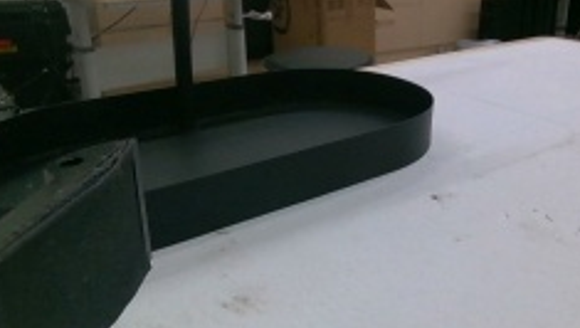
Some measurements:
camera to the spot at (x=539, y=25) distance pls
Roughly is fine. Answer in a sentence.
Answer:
The spot at (x=539, y=25) lies at roughly 140 cm from the camera.
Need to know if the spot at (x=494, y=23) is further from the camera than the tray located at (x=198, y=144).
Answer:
Yes
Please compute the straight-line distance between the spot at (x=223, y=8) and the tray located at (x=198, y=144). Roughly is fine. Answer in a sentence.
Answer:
Measured in 3D, the distance from the spot at (x=223, y=8) to the tray located at (x=198, y=144) is 172 cm.
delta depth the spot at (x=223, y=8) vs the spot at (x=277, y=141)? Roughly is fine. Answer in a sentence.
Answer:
Taking the spot at (x=277, y=141) as the reference, the spot at (x=223, y=8) is farther away by 161 cm.
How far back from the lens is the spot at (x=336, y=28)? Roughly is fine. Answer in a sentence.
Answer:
The z-distance from the camera to the spot at (x=336, y=28) is 226 cm.
